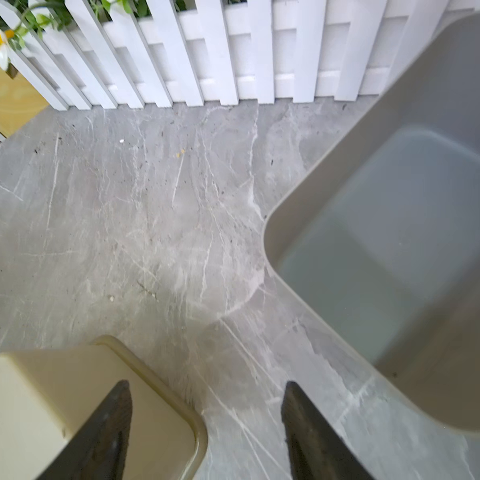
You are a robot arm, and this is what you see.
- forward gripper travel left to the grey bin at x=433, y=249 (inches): 4.5
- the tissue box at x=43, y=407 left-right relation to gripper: left
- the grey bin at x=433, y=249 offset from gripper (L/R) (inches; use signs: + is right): 6.7
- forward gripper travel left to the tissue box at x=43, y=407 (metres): 0.024
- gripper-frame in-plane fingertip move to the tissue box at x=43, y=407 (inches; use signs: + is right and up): [-3.2, -1.7]
